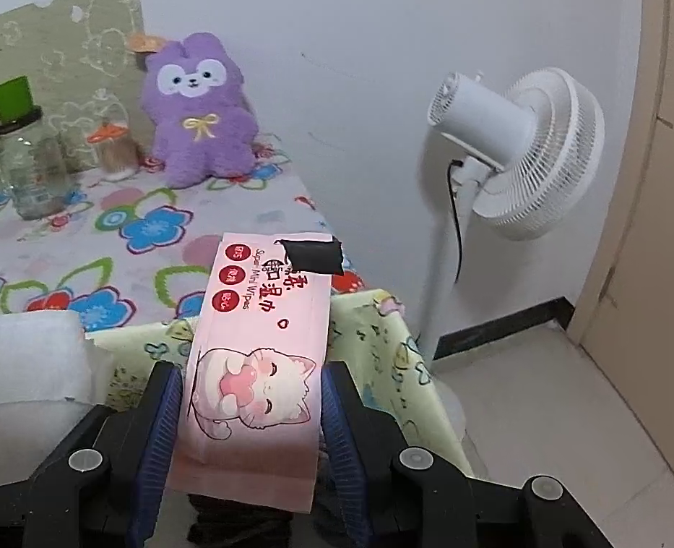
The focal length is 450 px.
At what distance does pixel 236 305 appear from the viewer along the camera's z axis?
132 mm

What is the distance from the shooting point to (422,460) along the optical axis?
8.1cm

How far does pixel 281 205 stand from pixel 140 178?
22.6 centimetres

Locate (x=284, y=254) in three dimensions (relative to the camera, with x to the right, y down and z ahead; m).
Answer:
(-0.017, -0.007, 0.147)

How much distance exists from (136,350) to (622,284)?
122.7cm

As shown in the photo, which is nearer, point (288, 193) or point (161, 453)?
point (161, 453)

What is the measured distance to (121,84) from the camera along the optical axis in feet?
1.810

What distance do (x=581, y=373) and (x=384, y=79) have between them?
102.8cm

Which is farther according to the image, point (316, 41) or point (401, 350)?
point (316, 41)

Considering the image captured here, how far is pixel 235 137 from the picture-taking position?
525 mm

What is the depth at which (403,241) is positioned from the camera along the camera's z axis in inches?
35.70

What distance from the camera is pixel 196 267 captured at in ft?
1.303

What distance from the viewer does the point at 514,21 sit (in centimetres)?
69.6

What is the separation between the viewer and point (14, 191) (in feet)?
1.474

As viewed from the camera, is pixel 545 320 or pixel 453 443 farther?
pixel 545 320

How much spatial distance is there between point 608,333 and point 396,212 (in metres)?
0.795

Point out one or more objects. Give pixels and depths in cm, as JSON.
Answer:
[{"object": "white pack", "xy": [8, 368], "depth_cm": 10.8}, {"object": "basket", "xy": [369, 346], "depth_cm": 23.1}, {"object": "white standing fan", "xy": [521, 151], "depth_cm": 61.1}]

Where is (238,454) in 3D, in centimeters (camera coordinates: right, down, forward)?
(-2.4, 4.8, 10.9)
